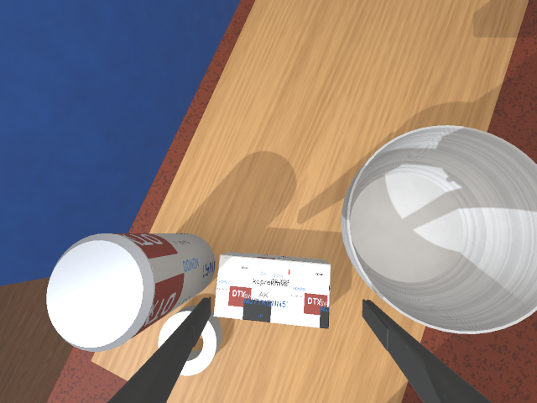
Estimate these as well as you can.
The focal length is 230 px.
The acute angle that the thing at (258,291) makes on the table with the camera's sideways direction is 4°.
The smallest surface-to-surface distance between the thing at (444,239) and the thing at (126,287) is 12.4 centimetres.
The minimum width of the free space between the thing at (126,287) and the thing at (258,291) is 1.3 centimetres.
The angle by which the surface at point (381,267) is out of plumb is 90°.
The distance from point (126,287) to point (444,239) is 27.4 centimetres.
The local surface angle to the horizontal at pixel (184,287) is 90°.
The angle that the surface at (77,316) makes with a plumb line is 90°.
